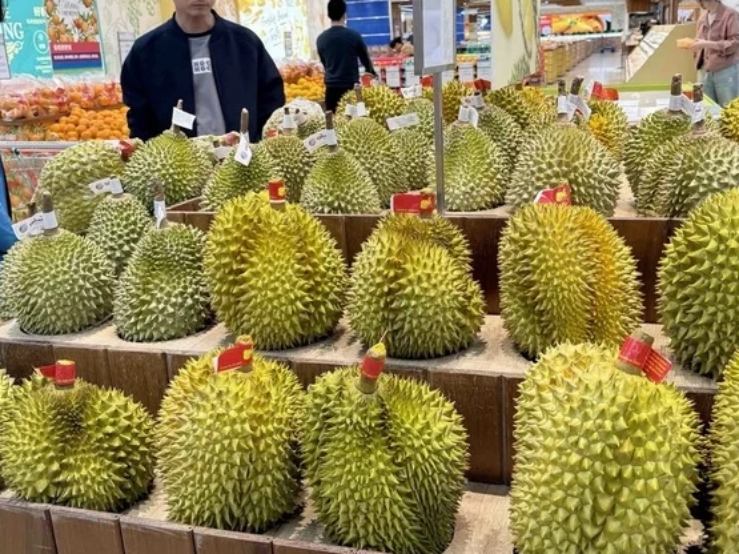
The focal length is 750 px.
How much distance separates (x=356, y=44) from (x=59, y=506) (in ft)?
25.7

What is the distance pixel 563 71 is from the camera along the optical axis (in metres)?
10.3

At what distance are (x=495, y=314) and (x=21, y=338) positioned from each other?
1191mm

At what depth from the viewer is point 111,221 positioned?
7.06 feet

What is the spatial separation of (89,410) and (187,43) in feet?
9.27

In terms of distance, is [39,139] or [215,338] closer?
[215,338]

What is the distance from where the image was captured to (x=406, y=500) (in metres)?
1.26

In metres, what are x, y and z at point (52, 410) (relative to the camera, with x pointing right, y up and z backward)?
(-0.60, -0.25, -1.47)

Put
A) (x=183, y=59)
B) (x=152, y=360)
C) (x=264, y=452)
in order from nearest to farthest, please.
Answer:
(x=264, y=452), (x=152, y=360), (x=183, y=59)

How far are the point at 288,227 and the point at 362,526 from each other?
2.29 ft

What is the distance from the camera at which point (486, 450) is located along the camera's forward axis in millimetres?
1583

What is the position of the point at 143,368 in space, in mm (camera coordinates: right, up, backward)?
(-521, -209, -1770)

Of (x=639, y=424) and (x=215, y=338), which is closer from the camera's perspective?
(x=639, y=424)

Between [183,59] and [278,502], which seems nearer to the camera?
[278,502]

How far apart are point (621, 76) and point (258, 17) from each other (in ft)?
24.1

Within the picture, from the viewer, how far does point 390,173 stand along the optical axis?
2.39 meters

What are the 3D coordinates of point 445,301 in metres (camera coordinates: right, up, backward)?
(0.16, -0.05, -1.55)

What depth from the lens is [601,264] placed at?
1522 millimetres

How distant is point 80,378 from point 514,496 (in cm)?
101

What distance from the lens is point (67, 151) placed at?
8.49 ft

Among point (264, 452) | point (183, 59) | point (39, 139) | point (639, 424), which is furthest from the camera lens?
point (39, 139)

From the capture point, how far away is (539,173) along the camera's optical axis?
193cm

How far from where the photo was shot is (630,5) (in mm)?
28427
